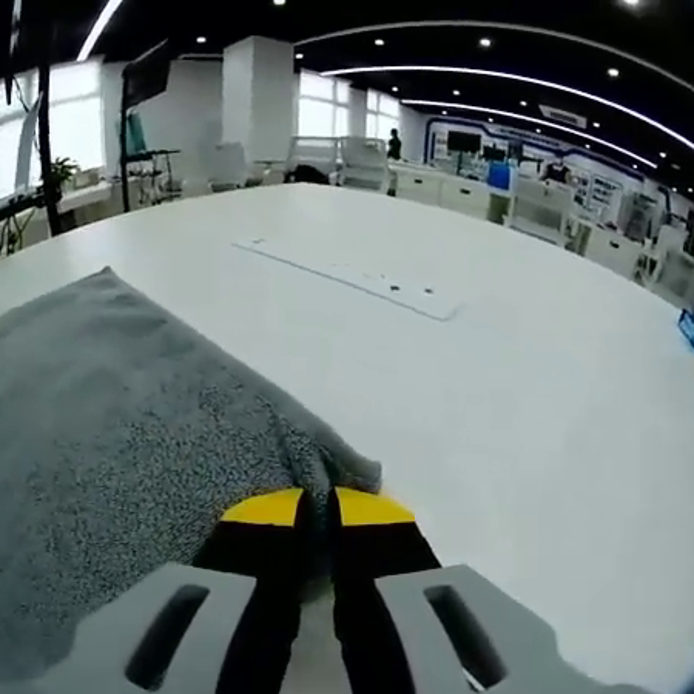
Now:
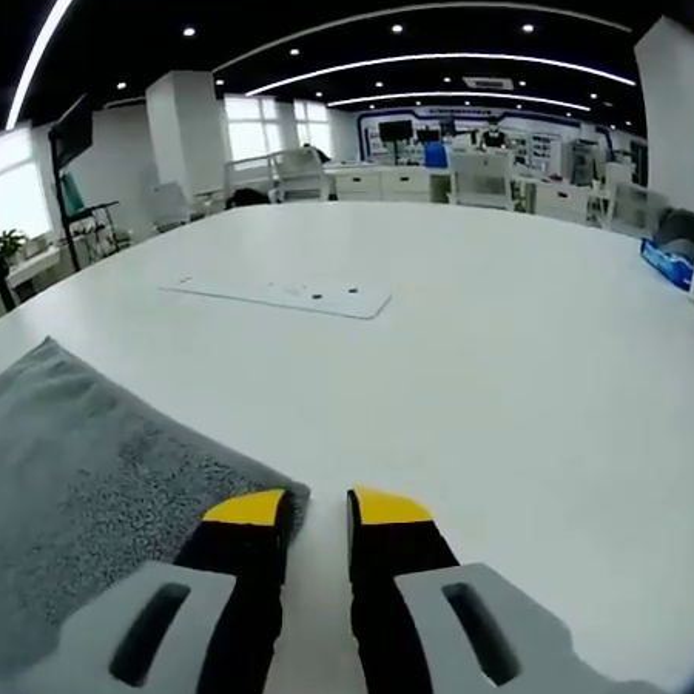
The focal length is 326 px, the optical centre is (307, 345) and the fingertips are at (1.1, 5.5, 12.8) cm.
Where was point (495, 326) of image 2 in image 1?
[550, 354]
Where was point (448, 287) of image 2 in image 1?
[511, 308]
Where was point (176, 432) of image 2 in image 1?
[263, 390]
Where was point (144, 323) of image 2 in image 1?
[218, 274]
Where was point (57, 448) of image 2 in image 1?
[117, 382]
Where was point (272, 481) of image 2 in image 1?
[348, 456]
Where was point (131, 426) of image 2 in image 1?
[211, 374]
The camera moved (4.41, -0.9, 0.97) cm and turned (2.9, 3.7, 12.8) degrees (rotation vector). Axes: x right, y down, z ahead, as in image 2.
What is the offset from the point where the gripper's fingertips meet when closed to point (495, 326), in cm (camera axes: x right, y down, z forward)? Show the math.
Same point in image 1: (550, 354)
Lens distortion: too large to triangulate
Estimated depth ~ 21.9 cm
Right of the camera ~ 14.4 cm
Down from the camera ~ -1.5 cm
From the fingertips = (right, down, depth) - fingertips = (14.4, -1.5, 21.9) - (1.1, 5.5, 12.8) = (13.3, -7.0, 9.1) cm
Would the fingertips close on that exact spot? no
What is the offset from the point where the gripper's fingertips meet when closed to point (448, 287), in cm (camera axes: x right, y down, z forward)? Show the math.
Same point in image 1: (511, 308)
Lens distortion: too large to triangulate
Estimated depth ~ 28.5 cm
Right of the camera ~ 13.3 cm
Down from the camera ~ -5.5 cm
From the fingertips = (right, down, depth) - fingertips = (13.3, -5.5, 28.5) - (1.1, 5.5, 12.8) = (12.2, -11.0, 15.7) cm
Would the fingertips close on that exact spot? no
